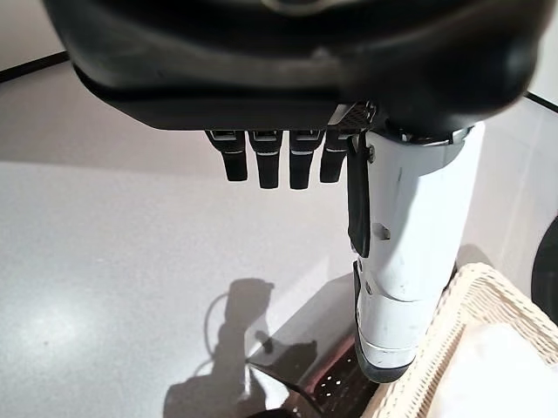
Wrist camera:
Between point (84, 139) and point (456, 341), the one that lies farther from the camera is point (84, 139).
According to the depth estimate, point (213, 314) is 0.597 meters from the camera.
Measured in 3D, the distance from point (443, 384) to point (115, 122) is 0.941 meters.
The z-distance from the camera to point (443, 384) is 0.279 meters.
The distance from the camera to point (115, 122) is 0.815 meters.
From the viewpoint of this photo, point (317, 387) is 0.270 meters away.
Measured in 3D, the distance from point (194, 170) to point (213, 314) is 0.387 meters.
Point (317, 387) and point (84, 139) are 0.844 meters apart.
